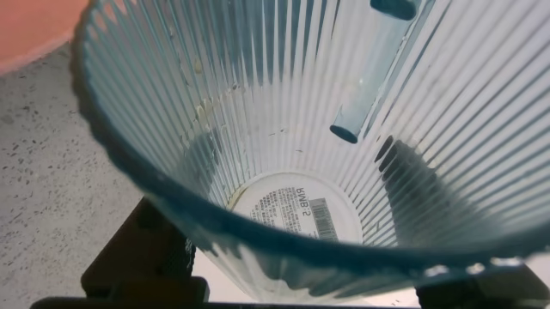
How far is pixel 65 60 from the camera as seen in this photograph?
16.6 centimetres

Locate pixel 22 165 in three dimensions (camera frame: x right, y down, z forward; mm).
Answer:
(-157, 5, 173)

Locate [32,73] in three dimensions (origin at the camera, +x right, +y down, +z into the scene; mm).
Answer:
(-131, -46, 151)

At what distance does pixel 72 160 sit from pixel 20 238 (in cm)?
6.4

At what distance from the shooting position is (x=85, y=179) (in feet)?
0.783

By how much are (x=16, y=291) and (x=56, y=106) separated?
0.543 ft

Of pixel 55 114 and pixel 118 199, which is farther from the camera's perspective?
pixel 118 199

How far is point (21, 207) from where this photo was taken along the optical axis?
0.187 meters

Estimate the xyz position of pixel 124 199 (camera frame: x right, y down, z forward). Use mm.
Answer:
(-174, 49, 325)

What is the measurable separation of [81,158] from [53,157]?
1.10 inches

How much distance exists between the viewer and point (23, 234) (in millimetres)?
201

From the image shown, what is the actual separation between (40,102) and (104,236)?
8.18 inches

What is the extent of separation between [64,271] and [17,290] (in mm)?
54

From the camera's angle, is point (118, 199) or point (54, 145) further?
point (118, 199)

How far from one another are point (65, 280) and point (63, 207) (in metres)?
0.111

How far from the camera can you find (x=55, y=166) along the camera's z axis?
0.199 m

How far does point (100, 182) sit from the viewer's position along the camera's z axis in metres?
0.263

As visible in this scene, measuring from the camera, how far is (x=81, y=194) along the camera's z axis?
9.58 inches

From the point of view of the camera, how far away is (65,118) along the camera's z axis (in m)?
0.187

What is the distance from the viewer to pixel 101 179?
0.861 ft
